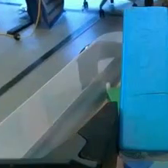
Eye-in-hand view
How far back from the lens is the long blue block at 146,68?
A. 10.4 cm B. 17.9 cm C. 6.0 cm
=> A
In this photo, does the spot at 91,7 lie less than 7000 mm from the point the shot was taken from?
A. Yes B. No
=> A
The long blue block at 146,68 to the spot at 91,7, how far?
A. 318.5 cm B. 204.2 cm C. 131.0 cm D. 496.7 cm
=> A
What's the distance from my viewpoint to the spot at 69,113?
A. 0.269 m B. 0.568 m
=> A
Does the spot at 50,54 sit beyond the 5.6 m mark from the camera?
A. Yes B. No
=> B
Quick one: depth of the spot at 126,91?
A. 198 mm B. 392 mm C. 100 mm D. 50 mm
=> C
